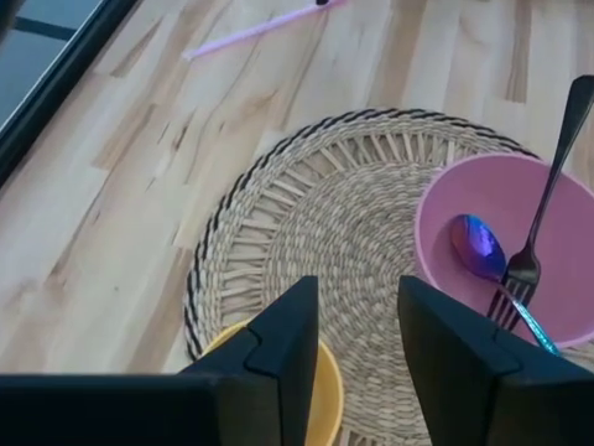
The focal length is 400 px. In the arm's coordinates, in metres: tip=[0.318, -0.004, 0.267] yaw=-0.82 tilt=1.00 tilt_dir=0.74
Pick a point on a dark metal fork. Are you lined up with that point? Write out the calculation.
Dark metal fork: pixel (525, 266)
Going straight down, the gripper lands at: (339, 408)
Offset right in the image: about 0.148 m
Offset up in the image: about 0.113 m
Image right, in the arm's axes = (cos(yaw), sin(yaw)) = (cos(-0.82), sin(-0.82)) = (0.682, -0.731)
Image up, in the arm's axes = (-sin(yaw), cos(yaw)) = (0.731, 0.682)
Move = offset right * image right + offset up * image up = 0.148 * (0.682, -0.731) + 0.113 * (0.731, 0.682) = (0.184, -0.031) m
New position = tip + move = (0.318, -0.004) + (0.184, -0.031) = (0.502, -0.035) m
Distance to move = sqrt(0.184^2 + (-0.031)^2) = 0.187 m
Lined up (within 0.02 m)? 0.187 >= 0.02, so no
